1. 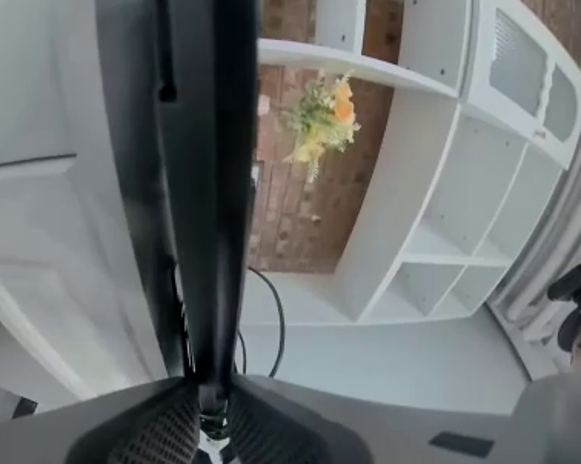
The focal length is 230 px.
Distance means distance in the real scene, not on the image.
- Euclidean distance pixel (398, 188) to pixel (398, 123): 17 centimeters
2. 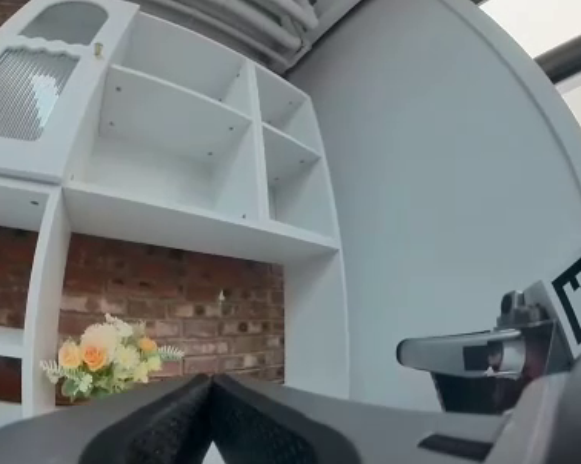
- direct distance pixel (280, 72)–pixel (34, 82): 147 centimeters
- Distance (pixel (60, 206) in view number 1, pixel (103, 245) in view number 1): 3 centimeters
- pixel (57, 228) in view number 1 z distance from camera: 7 centimeters
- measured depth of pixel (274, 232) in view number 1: 87 centimeters
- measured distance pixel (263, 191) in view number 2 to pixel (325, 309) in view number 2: 38 centimeters
